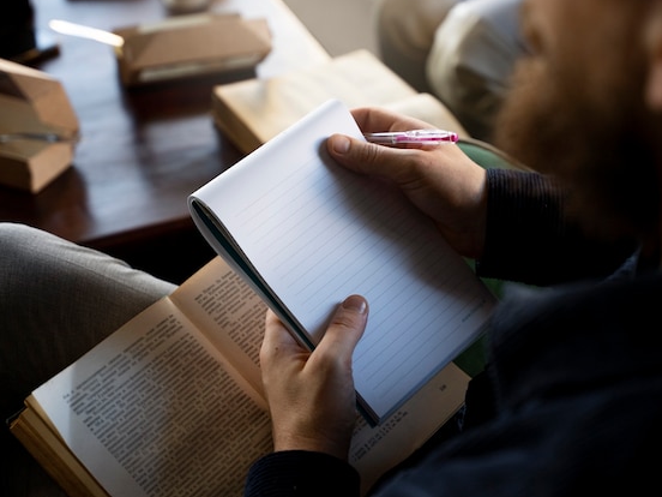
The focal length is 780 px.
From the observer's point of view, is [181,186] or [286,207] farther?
[181,186]

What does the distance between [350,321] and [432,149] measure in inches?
8.6

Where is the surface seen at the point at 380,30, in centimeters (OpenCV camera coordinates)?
(10, -45, 161)

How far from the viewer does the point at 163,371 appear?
722mm

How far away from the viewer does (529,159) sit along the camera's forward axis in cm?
55

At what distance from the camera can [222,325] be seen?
0.75m

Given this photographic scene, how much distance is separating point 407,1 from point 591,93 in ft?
3.74

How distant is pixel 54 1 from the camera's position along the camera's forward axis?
130 centimetres

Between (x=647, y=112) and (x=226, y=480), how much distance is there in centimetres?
46

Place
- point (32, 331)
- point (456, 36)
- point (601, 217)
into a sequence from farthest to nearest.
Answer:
point (456, 36)
point (32, 331)
point (601, 217)

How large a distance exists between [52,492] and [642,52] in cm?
64

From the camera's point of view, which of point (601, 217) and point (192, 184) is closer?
point (601, 217)

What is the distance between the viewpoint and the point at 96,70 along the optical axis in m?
1.19

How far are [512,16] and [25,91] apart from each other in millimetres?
817

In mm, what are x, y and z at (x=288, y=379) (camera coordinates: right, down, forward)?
(-36, 111, 663)

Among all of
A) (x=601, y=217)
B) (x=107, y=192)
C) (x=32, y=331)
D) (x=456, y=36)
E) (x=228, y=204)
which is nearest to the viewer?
(x=601, y=217)

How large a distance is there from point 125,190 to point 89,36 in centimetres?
35

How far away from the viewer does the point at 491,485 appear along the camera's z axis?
1.44ft

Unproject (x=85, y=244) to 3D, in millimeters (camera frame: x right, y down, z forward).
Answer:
(-299, -5, 947)

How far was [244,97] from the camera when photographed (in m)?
1.10

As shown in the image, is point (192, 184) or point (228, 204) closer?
point (228, 204)

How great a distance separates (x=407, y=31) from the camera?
1.57m

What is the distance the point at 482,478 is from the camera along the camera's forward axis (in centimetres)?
44
